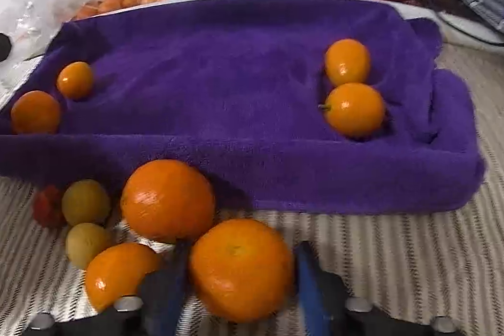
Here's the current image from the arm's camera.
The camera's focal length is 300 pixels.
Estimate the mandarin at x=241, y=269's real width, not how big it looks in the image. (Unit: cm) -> Approximately 3.7 centimetres.
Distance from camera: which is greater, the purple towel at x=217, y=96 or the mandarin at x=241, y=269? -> The purple towel.
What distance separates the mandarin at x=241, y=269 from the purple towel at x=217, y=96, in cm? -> Approximately 13.4 centimetres.
